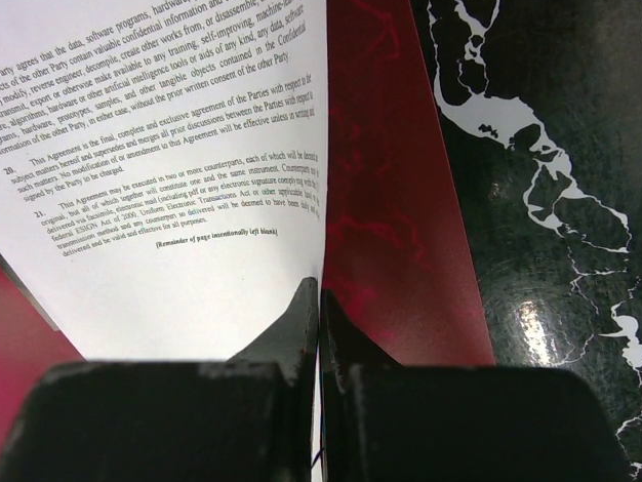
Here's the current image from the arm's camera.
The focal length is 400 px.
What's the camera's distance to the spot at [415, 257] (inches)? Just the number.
6.4

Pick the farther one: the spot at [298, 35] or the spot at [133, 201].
spot at [133, 201]

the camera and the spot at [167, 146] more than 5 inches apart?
Yes

